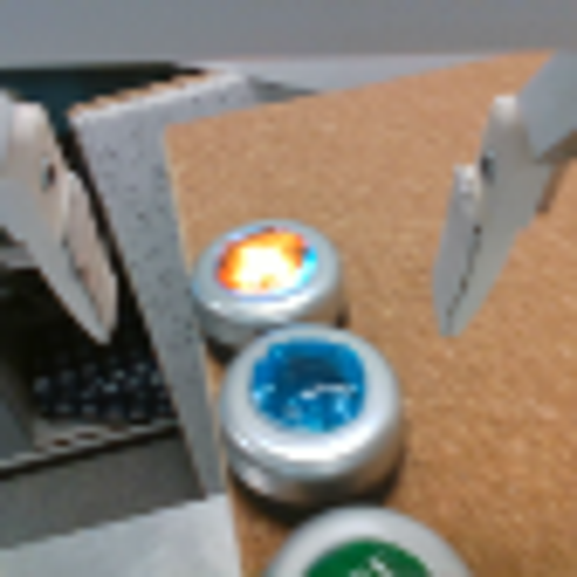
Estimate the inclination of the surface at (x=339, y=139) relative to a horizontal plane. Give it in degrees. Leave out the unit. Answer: 0
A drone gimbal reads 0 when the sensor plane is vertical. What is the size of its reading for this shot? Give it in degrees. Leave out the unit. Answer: 42
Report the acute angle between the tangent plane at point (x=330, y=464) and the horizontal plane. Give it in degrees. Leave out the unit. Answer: 47
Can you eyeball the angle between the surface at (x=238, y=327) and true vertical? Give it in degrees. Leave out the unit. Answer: 11
